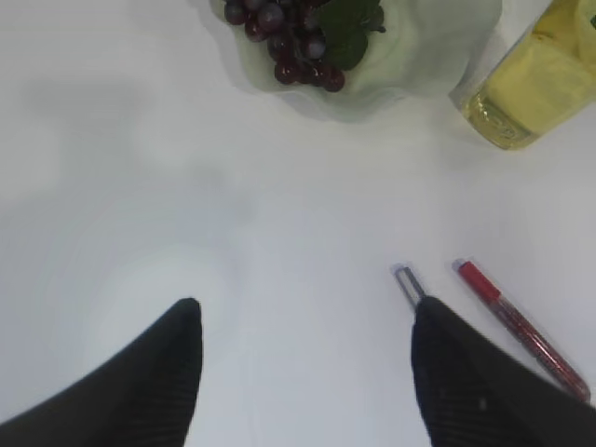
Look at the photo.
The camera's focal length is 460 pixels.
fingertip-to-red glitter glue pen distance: 287mm
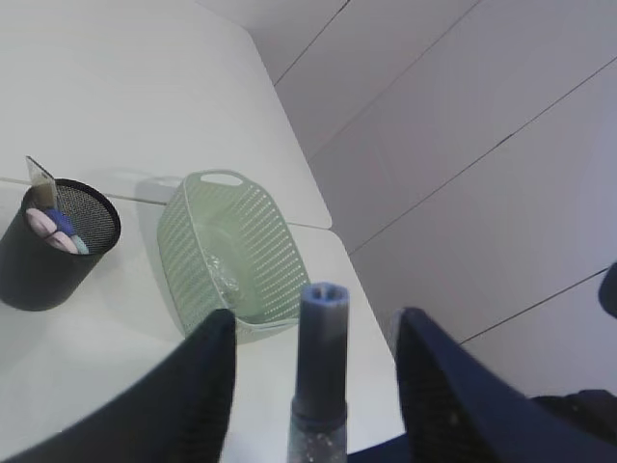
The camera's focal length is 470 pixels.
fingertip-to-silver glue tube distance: 21mm
